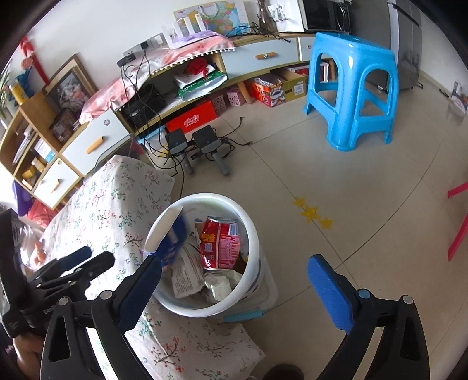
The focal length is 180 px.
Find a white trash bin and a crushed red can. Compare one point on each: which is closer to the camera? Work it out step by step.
White trash bin: pixel (251, 234), depth ≈ 22.9 cm
Crushed red can: pixel (221, 241), depth ≈ 27.9 cm
Compare the depths: 22.9 < 27.9
Answer: white trash bin
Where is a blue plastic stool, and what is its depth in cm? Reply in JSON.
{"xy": [352, 88], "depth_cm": 42.5}
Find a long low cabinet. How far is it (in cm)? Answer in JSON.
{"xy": [261, 59], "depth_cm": 70.5}
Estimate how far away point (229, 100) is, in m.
0.948
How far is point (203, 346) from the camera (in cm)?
23.5
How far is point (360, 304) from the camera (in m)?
0.057
